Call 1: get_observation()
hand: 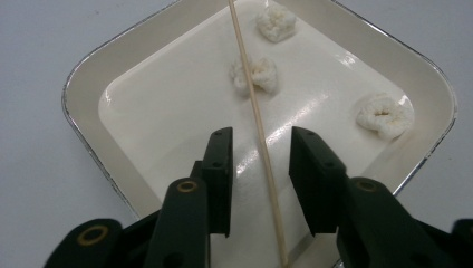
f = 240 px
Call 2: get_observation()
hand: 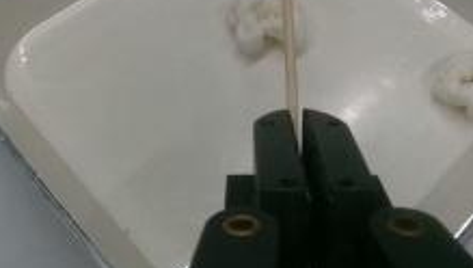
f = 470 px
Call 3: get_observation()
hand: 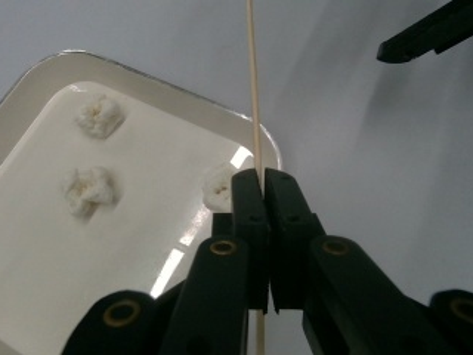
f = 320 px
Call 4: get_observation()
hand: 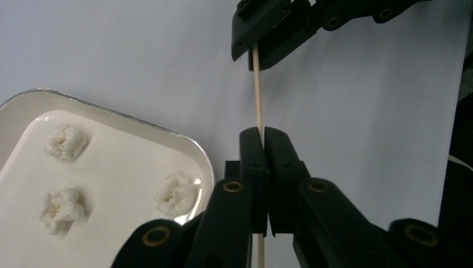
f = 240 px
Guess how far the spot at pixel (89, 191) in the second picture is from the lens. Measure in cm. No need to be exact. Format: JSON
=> {"value_cm": 14}
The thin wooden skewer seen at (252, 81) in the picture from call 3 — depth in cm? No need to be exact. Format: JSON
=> {"value_cm": 18}
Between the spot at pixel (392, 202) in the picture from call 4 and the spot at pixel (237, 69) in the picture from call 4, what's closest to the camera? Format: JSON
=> {"value": "spot at pixel (392, 202) in the picture from call 4"}
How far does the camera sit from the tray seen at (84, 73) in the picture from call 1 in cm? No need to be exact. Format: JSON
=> {"value_cm": 13}
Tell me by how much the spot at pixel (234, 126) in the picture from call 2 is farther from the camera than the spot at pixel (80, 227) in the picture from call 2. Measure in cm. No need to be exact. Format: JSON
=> {"value_cm": 2}
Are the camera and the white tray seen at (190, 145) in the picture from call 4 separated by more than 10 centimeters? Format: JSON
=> {"value": true}
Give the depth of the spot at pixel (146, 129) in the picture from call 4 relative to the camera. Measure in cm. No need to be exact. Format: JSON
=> {"value_cm": 15}
